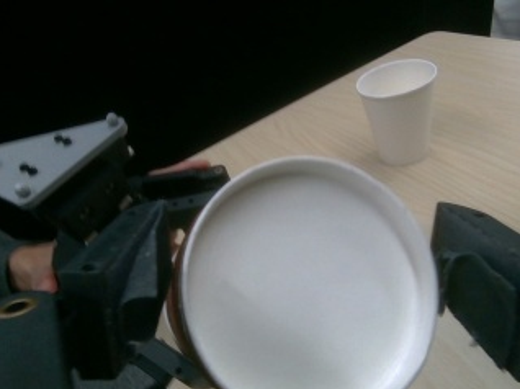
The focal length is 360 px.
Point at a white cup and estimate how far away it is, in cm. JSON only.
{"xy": [409, 102], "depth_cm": 32.7}
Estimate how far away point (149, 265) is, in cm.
7.7
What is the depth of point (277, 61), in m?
0.729
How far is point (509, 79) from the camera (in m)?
0.443
